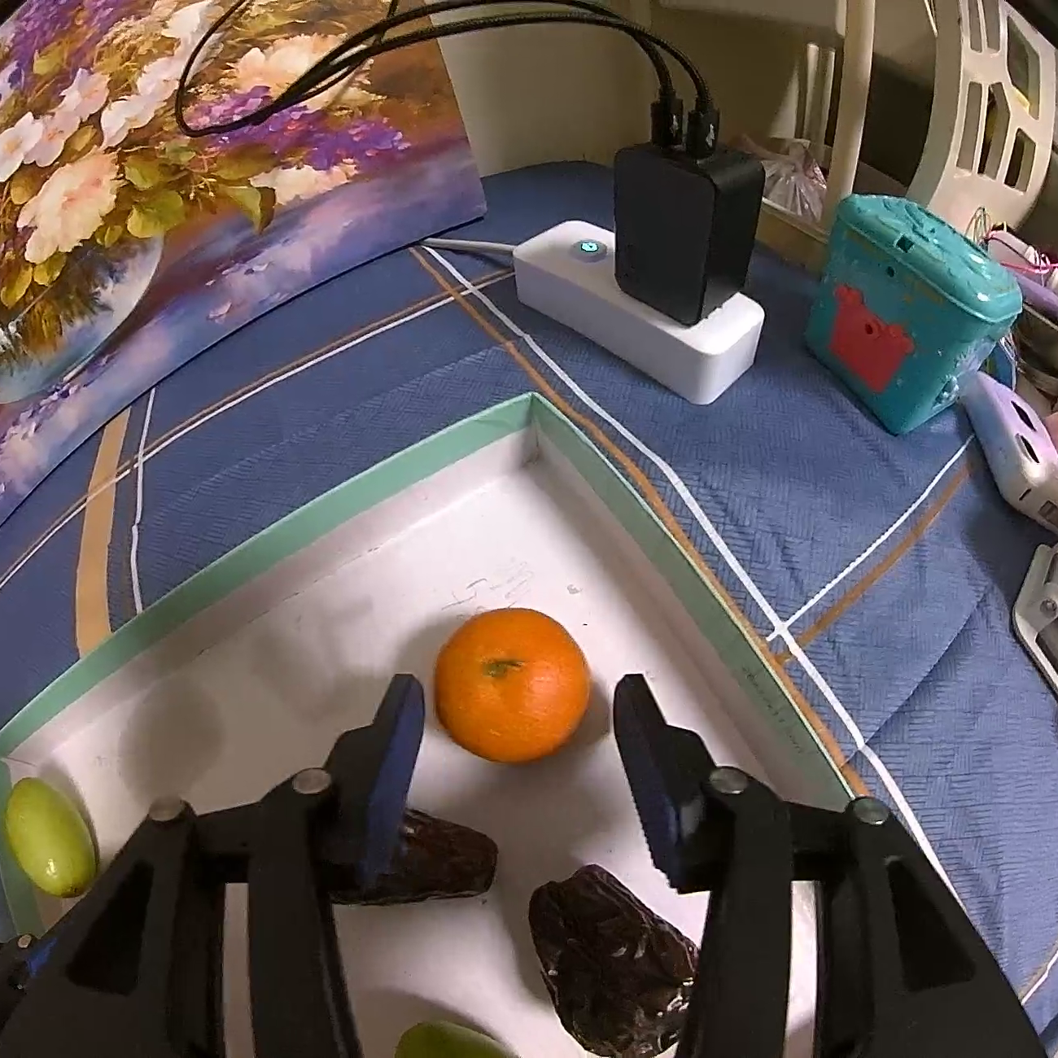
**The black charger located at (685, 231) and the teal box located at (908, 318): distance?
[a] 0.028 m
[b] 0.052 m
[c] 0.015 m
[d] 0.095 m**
[d] 0.095 m

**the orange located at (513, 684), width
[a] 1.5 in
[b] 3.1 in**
[a] 1.5 in

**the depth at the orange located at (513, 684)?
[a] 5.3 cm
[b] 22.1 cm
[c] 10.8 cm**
[c] 10.8 cm

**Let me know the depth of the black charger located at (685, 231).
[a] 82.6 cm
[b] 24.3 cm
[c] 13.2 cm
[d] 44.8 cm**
[c] 13.2 cm

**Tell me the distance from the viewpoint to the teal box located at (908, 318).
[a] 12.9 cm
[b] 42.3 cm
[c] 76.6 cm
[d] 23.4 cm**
[a] 12.9 cm

